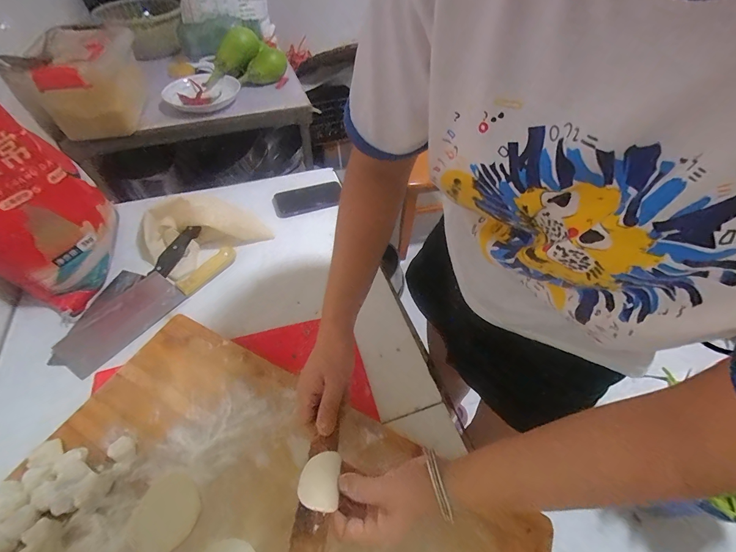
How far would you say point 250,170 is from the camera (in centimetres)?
130.8

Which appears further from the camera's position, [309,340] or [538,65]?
[309,340]

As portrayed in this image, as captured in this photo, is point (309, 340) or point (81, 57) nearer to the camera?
point (309, 340)

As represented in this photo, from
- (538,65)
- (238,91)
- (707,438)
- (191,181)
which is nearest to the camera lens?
(538,65)

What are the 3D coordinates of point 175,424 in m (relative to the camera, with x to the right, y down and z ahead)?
(-0.244, 0.188, 0.431)

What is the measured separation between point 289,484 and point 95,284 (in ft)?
1.544

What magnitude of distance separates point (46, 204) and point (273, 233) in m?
0.341

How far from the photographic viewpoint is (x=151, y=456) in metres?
0.410

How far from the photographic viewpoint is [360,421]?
0.444 m

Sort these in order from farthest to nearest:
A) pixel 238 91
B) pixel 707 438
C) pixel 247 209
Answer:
pixel 238 91, pixel 247 209, pixel 707 438

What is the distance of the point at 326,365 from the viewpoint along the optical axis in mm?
374

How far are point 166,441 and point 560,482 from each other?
43.2cm

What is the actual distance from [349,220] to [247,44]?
86.2cm

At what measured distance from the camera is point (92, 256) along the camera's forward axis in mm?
565

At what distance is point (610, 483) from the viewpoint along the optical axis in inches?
10.33

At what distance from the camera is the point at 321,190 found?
755 millimetres

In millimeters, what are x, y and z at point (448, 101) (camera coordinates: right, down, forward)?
(62, -134, 263)

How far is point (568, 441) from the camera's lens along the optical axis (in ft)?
0.987

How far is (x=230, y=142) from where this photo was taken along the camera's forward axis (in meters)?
1.197

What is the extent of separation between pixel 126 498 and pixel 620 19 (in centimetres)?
58.5

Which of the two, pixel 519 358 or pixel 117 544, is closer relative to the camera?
pixel 117 544

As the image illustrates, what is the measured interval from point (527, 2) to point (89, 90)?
0.928 m

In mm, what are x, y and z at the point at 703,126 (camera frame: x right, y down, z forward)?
(157, -70, 160)
